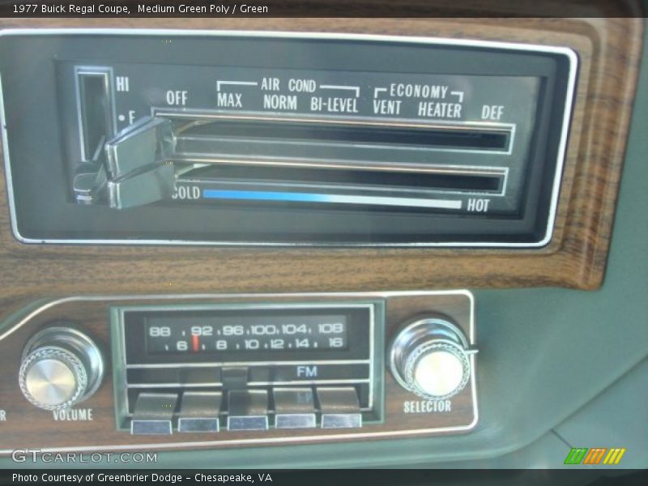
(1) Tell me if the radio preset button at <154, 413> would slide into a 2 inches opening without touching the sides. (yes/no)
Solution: Yes
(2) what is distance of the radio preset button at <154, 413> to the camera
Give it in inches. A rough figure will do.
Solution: Around 17 inches
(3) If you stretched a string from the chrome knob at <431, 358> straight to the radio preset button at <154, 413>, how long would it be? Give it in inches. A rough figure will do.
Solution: Around 4 inches
